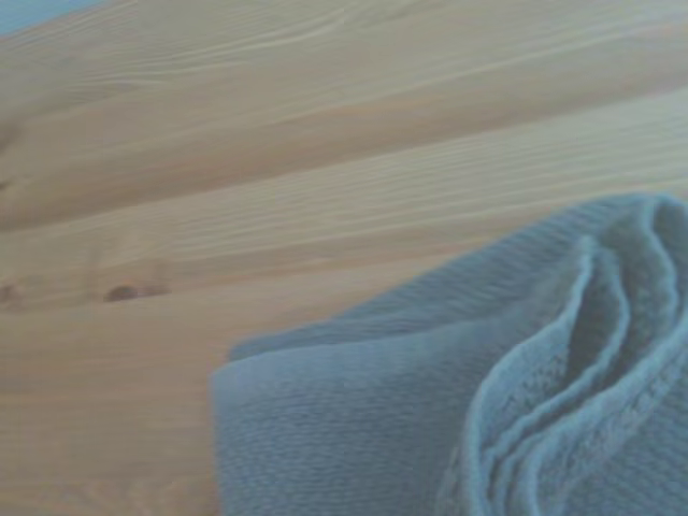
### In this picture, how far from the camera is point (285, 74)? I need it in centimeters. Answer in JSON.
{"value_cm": 38.0}

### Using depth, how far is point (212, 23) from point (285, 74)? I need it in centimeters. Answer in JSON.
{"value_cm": 7.6}

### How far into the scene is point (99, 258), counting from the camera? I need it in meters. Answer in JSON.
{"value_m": 0.366}

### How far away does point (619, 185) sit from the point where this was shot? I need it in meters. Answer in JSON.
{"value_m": 0.290}

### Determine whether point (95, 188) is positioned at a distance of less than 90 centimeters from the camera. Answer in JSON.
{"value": true}

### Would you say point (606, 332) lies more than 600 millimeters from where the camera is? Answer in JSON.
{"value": false}

